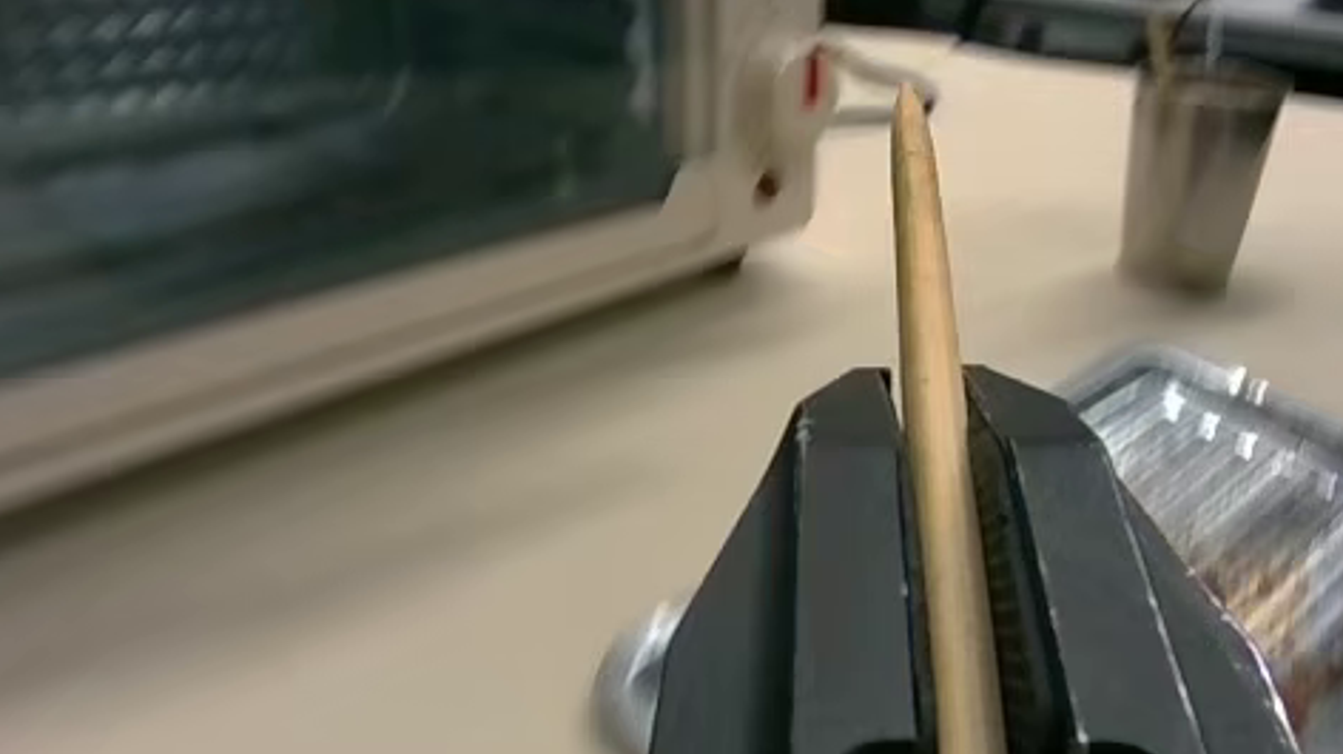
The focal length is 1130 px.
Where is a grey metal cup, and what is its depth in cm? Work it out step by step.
Location: (1202, 132)
Opposite edges: (1173, 286), (1216, 68)
Span in the image = sqrt((1216 - 1173)^2 + (286 - 68)^2) = 222 px
Actual span ≈ 9.1 cm
Depth = focal length * actual span / span in the image = 1130 * 9.1 / 222 = 46.3 cm
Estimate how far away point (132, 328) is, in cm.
32.4
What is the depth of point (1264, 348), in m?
0.437
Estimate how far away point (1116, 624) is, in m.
0.066
